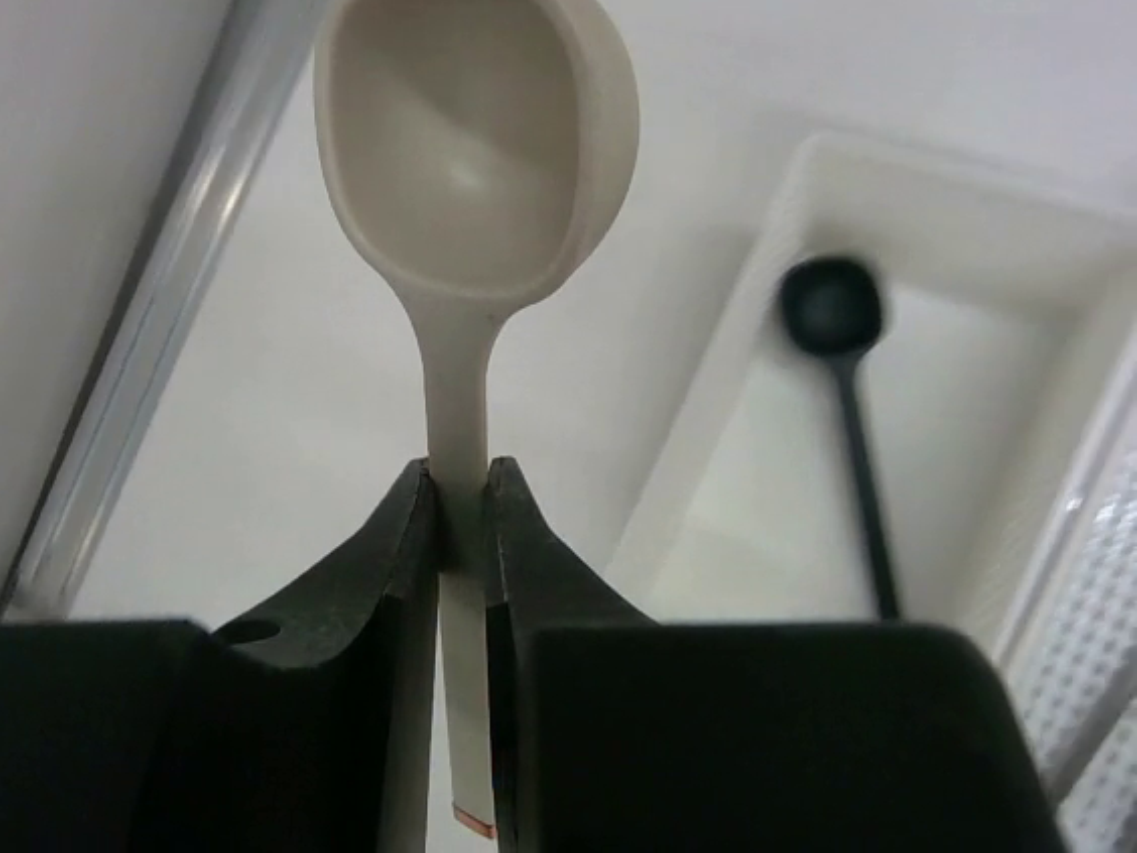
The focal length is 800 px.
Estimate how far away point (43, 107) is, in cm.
53.5
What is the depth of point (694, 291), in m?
0.398
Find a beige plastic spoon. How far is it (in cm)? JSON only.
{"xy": [476, 77], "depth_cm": 11.3}
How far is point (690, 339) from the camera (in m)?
0.395
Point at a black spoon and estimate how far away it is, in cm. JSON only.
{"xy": [829, 299], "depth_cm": 34.5}
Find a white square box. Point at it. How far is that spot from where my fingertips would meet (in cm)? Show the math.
Where the fingertips would meet: at (467, 478), depth ≈ 14.9 cm
White square box: at (996, 384), depth ≈ 33.8 cm
Forward = object depth − fingertip depth = 33.8 − 14.9 = 18.9 cm
Right of the fingertips ≈ 22.0 cm
Down from the fingertips ≈ -1.5 cm
Straight-line distance = √(forward² + right² + down²) = √(18.9² + 22.0² + (-1.5)²) = 29.0 cm
